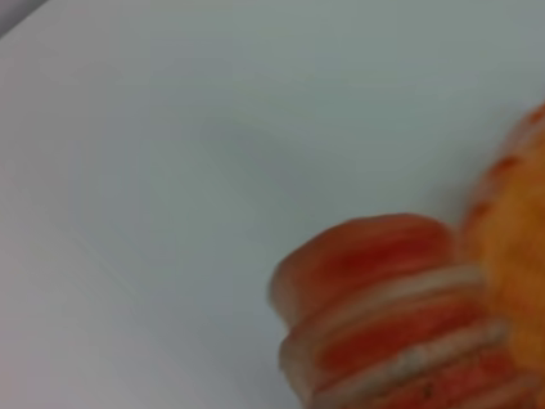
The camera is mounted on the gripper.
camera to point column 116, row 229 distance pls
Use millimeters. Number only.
335

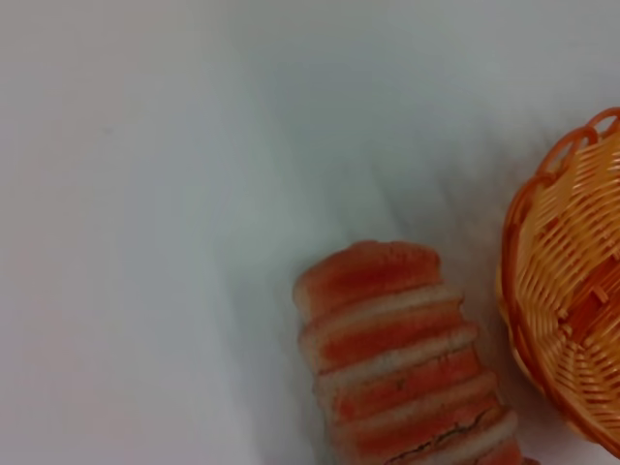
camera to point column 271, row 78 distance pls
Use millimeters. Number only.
244

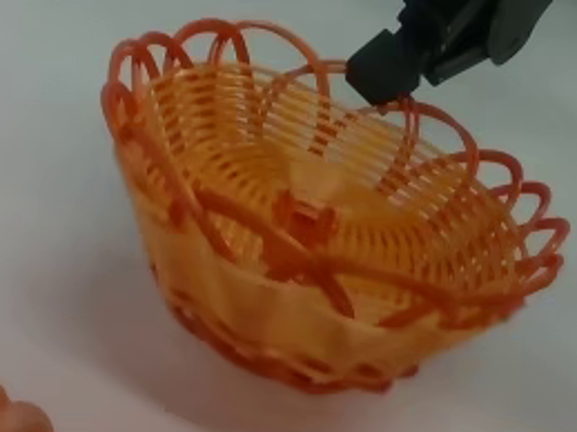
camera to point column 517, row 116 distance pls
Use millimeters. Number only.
630

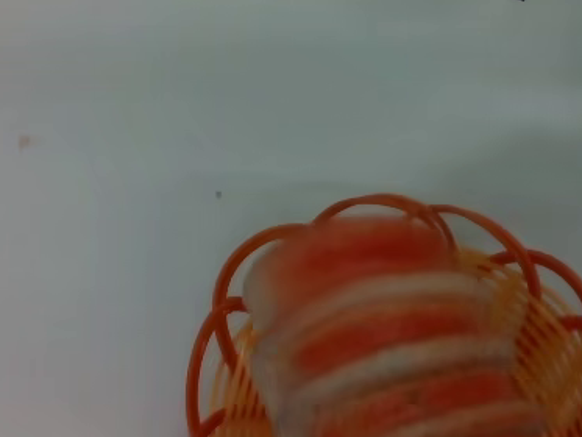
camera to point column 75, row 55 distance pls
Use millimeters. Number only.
361

